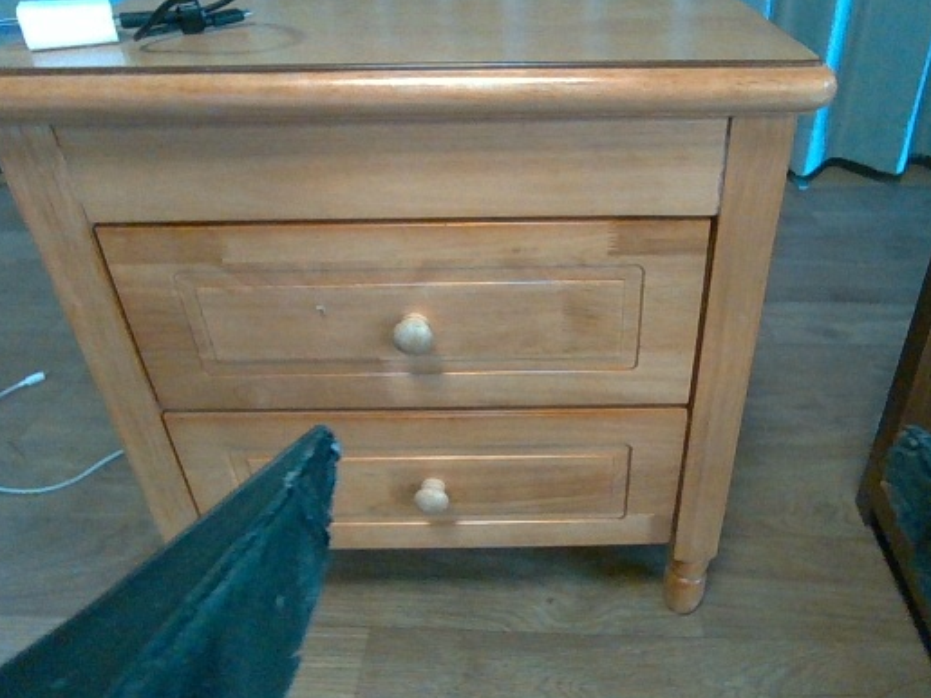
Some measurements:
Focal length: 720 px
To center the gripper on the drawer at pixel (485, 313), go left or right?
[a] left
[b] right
a
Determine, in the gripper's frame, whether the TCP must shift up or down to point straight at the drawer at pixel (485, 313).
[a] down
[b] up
a
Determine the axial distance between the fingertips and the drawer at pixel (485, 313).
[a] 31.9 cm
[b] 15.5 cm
a
